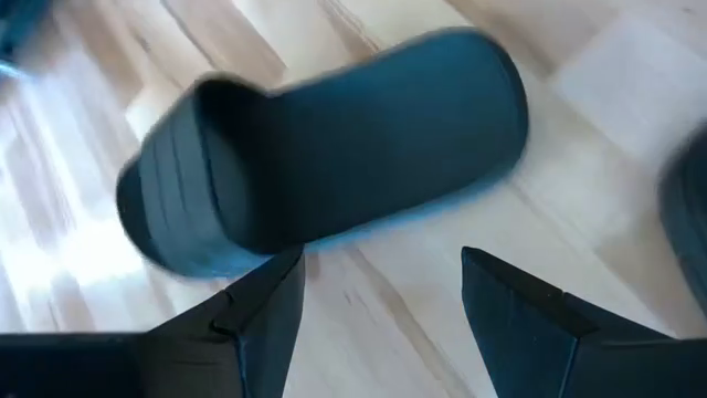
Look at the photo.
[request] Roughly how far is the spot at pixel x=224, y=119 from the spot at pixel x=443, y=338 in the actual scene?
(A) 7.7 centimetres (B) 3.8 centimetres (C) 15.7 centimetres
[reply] C
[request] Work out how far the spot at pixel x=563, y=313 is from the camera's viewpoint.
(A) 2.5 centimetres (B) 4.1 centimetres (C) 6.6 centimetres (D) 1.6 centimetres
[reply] C
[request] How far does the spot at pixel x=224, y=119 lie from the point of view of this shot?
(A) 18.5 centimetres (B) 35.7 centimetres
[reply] A
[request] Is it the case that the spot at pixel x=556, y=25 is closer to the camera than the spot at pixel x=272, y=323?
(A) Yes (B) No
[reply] B
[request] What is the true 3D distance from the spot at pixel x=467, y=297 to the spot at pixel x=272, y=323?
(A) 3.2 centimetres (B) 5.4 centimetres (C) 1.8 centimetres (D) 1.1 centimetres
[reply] B
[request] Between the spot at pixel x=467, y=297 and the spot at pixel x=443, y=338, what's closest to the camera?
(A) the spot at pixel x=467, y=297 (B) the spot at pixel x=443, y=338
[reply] A
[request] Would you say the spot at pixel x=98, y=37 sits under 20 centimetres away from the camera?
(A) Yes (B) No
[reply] B
